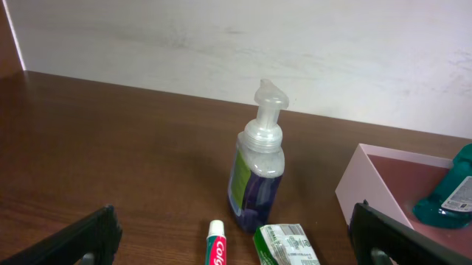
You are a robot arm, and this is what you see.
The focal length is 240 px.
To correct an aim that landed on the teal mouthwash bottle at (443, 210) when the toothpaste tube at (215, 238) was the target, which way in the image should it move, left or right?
left
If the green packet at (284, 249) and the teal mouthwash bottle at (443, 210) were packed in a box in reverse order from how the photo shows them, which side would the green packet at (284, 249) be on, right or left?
right
